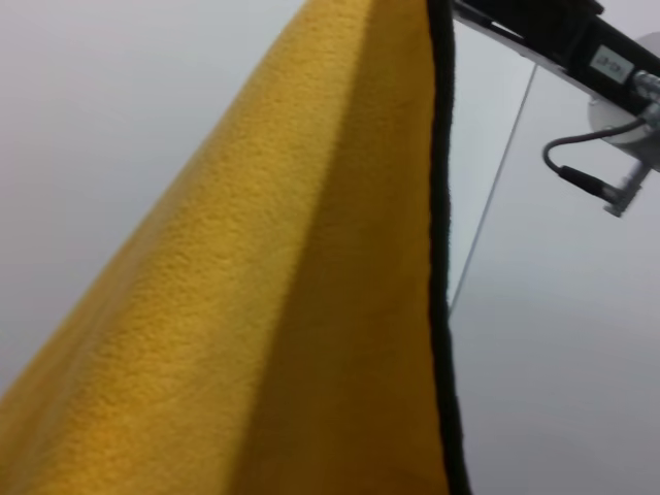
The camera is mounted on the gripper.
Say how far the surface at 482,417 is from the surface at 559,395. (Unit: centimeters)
10.0
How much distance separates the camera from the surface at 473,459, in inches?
32.0
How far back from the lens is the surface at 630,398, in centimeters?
75.3
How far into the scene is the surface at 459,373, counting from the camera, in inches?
33.1
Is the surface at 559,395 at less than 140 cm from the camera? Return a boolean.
True
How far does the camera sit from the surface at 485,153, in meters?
0.851
